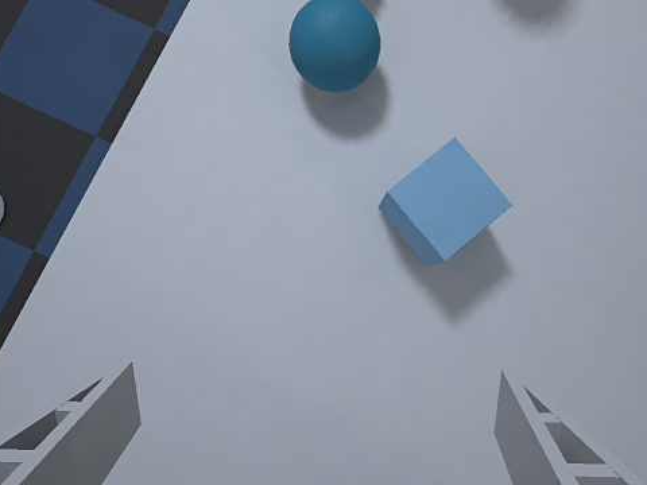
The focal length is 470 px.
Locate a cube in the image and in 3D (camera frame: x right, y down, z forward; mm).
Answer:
(444,204), at (47, -15, 182)

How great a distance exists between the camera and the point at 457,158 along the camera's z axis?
18.3cm

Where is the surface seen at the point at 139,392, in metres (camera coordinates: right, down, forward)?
(-0.080, 0.065, 0.212)

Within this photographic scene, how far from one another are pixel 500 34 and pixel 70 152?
0.211 meters

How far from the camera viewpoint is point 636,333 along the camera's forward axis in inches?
8.27

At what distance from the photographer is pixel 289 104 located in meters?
0.224

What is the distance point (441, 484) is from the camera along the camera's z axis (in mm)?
205

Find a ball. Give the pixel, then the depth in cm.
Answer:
(334, 43), 18.7 cm

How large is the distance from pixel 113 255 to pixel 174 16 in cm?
11.6

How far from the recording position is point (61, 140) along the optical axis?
224mm

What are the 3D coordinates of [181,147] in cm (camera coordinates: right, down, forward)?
(-6.5, -4.4, 22.2)

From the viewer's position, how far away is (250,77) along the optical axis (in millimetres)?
225

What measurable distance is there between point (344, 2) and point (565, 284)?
15.8 cm

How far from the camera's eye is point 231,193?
0.721 ft

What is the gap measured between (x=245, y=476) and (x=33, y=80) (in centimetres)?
20.3

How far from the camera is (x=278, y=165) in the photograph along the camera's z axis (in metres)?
0.221
